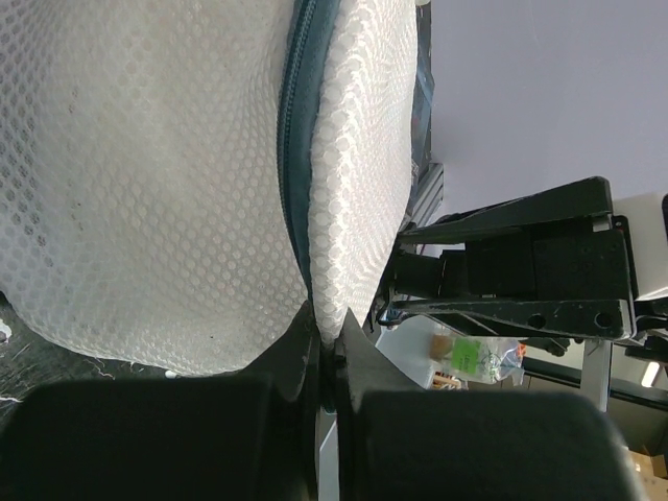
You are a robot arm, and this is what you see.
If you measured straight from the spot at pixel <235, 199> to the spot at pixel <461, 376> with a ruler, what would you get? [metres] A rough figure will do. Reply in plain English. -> Measured in 3D, the distance from the spot at pixel <235, 199> to the spot at pixel <461, 376> is 0.87 metres.
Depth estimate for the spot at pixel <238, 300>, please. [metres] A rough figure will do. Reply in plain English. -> Measured from the camera, the spot at pixel <238, 300> is 0.16 metres away.
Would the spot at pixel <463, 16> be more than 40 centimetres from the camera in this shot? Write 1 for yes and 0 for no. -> 1
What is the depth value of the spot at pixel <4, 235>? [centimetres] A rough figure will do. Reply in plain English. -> From the viewpoint of this photo, the spot at pixel <4, 235> is 15 centimetres away.
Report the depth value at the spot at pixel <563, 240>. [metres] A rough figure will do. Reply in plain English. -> From where the picture was taken, the spot at pixel <563, 240> is about 0.24 metres away.
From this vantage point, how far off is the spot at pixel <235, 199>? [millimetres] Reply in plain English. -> The z-distance from the camera to the spot at pixel <235, 199> is 146 millimetres.
